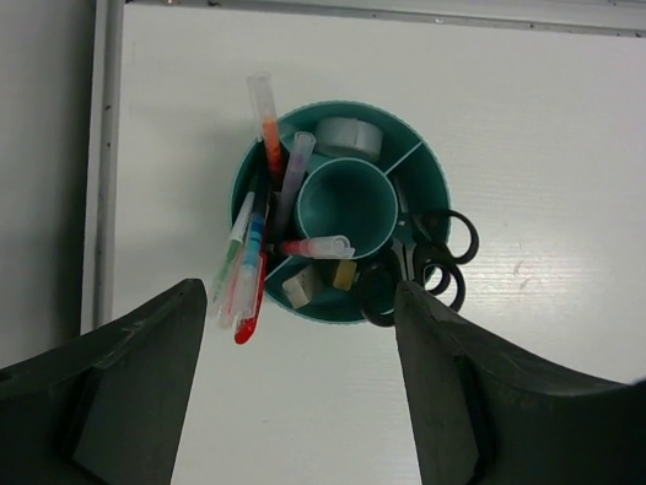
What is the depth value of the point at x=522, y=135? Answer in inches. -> 16.9 in
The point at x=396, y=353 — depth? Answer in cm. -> 41.3 cm
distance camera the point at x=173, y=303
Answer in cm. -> 12.2 cm
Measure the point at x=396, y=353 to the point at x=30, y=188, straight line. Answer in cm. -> 34.7 cm
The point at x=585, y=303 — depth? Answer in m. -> 0.430 m
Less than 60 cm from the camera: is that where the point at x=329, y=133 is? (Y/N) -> Y
